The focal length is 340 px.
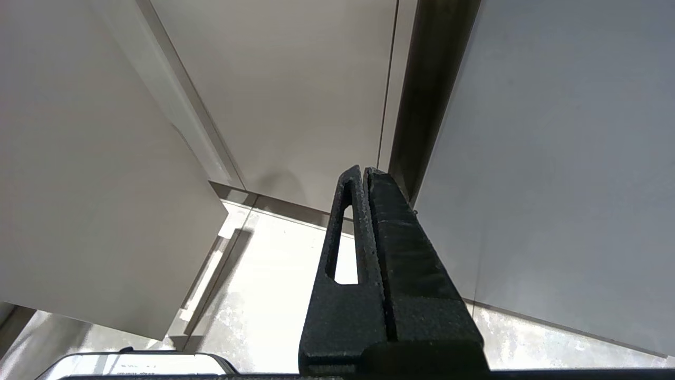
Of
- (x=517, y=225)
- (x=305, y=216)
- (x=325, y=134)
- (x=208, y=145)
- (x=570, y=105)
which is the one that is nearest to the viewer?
(x=570, y=105)

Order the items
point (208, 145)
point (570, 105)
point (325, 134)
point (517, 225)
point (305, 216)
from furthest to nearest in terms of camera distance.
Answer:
point (305, 216) → point (208, 145) → point (325, 134) → point (517, 225) → point (570, 105)

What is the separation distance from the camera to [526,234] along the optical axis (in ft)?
1.424

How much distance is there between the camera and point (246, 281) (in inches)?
32.32

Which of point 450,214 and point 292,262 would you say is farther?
point 292,262

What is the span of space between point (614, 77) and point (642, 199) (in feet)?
0.516

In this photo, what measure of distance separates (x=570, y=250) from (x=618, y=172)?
0.171m

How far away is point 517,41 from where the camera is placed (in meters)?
0.237

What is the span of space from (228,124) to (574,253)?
0.566 m

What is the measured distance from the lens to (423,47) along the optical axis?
1.198ft

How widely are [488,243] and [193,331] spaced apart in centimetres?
66.4

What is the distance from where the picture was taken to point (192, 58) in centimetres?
48.5

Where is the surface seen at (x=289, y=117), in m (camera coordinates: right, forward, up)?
(-0.077, 0.532, 0.116)

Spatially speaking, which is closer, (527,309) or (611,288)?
(611,288)

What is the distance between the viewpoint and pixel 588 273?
470 millimetres

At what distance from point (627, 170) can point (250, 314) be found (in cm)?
73.5

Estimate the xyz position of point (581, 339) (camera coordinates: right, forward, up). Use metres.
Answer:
(0.494, 0.684, -0.301)

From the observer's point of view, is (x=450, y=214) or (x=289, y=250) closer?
(x=450, y=214)

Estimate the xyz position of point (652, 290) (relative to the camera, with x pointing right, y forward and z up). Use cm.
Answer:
(42.4, 45.4, -13.3)

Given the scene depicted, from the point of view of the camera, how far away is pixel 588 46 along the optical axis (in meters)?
0.224

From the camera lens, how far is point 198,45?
46.0cm

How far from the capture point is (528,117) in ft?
0.941

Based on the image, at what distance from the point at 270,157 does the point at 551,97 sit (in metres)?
0.492
